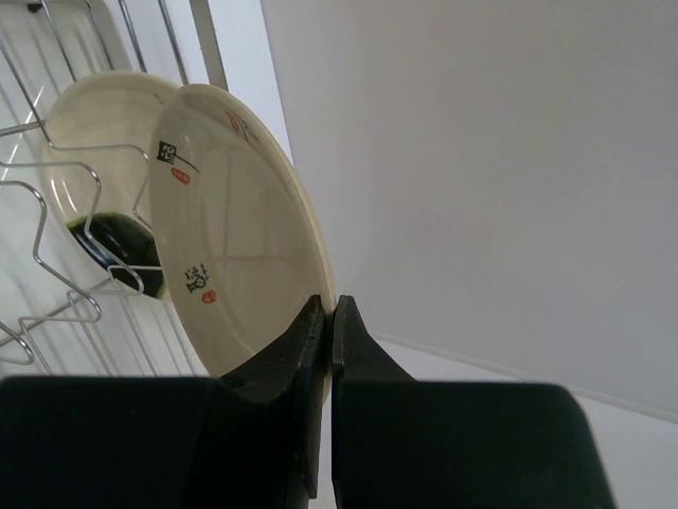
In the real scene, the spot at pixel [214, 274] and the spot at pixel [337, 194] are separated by 0.325 metres, point to point.
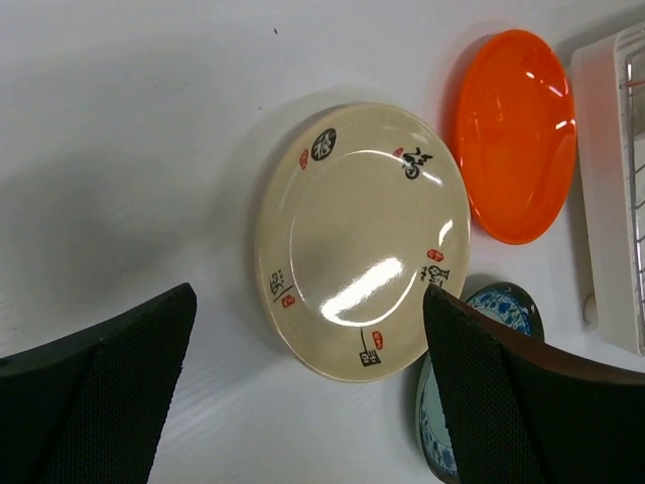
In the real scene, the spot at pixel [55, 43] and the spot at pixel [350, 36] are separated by 0.137 metres, point to point.
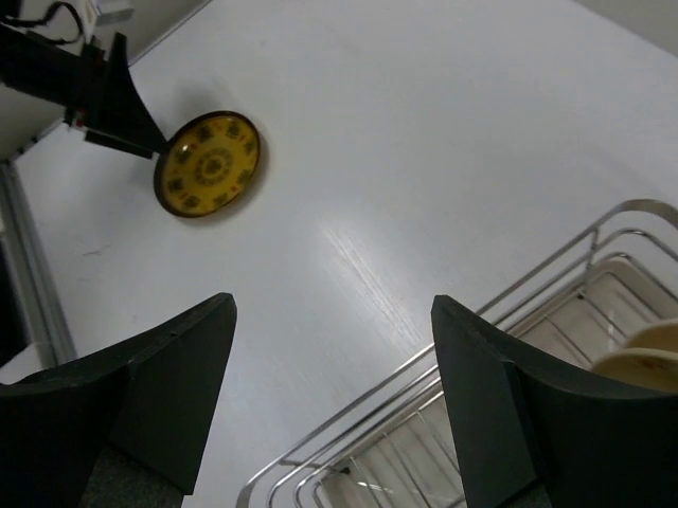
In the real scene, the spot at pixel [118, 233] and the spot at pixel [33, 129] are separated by 0.330 metres, point to point.
